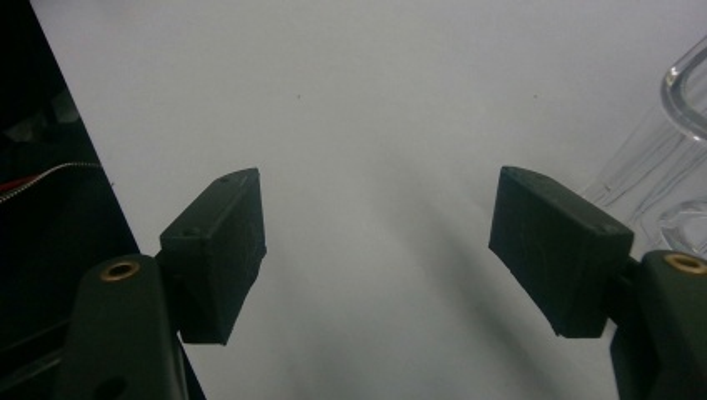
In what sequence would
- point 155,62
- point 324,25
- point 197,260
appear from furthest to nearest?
point 155,62 > point 324,25 > point 197,260

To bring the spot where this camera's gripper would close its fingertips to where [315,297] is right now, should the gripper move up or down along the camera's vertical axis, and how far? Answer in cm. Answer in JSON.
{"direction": "down", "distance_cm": 3.4}

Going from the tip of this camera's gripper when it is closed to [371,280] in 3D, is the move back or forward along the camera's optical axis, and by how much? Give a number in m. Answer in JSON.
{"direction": "forward", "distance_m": 0.034}

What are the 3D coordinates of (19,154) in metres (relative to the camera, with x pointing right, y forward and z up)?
(-0.256, 0.276, 0.035)

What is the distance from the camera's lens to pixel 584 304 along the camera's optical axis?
0.075m

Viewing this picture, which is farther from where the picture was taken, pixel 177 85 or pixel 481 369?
pixel 177 85

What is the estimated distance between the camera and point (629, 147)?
135mm

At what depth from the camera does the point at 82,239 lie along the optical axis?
21.2 cm

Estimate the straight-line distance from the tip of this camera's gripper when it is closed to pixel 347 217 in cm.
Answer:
4.7

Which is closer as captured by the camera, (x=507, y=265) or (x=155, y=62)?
(x=507, y=265)

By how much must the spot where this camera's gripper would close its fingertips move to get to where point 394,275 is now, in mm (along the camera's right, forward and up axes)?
(8, 32, -24)

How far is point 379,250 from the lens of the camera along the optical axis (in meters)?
0.149

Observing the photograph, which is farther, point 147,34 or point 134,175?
point 147,34

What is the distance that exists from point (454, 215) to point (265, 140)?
10.1cm

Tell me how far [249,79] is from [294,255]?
107 mm

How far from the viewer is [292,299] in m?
0.153

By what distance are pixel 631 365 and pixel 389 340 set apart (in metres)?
0.083

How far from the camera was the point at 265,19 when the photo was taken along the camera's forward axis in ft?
0.710

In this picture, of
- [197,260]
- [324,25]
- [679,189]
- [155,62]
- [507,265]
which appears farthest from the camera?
[155,62]

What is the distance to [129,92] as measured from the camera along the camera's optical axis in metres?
0.229

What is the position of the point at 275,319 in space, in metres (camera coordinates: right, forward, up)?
(-0.032, 0.152, -0.050)

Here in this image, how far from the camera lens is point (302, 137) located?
0.179 m

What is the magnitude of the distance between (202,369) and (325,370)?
56mm

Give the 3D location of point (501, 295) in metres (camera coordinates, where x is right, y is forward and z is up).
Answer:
(0.054, 0.131, -0.035)

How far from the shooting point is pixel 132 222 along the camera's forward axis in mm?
191

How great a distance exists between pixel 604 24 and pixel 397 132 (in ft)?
0.326

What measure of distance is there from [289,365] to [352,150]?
0.314ft
